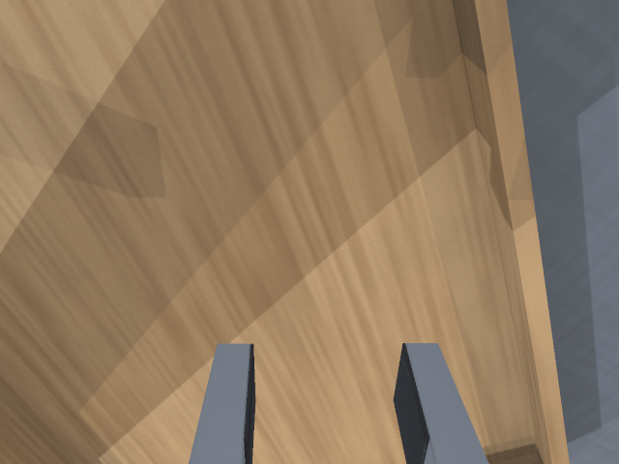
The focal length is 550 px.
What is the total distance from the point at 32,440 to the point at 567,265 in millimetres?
202

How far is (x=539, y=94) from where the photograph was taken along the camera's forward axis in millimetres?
147

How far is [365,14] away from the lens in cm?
13.1

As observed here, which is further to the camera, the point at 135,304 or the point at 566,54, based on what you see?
the point at 135,304

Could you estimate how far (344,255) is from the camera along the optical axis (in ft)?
0.56

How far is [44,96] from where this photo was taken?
0.452ft

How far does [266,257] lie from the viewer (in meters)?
0.17

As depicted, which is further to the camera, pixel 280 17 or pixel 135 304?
pixel 135 304

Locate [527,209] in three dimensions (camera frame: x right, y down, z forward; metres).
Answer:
(0.055, -0.006, 0.140)

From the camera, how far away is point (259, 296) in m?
0.18

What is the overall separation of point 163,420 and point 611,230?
17.0 centimetres

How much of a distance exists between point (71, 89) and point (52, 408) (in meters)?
0.12

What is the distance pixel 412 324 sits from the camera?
18.6 centimetres

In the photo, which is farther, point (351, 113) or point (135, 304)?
point (135, 304)

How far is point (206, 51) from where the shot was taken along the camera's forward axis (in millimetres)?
134

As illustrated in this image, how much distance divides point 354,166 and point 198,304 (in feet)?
0.22

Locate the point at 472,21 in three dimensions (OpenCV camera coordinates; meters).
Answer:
(0.035, -0.045, 0.119)

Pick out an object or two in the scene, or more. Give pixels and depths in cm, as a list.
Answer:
- tray (211, 224): 16.1 cm
